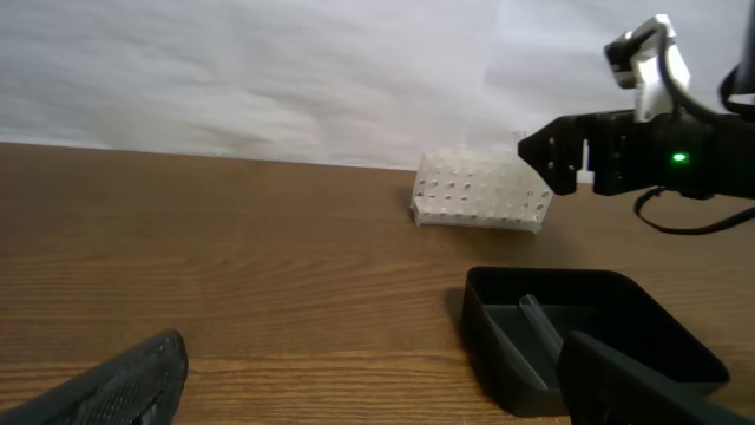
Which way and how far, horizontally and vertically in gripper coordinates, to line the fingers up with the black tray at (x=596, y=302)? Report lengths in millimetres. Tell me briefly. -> The gripper should go 221 millimetres right and 187 millimetres down.
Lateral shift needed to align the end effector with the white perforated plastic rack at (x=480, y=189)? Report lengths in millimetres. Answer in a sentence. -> Centering the tool tip on the white perforated plastic rack at (x=480, y=189) calls for a sideways translation of 117 millimetres right.
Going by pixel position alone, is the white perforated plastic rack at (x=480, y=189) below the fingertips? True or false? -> False.
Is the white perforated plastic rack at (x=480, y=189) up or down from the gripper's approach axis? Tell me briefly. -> You'd move down.
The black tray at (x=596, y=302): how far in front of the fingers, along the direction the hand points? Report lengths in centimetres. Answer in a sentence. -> The along-axis distance from the fingertips to the black tray at (x=596, y=302) works out to 25.8 centimetres.
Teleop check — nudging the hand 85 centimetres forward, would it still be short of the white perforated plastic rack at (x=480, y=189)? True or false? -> False.
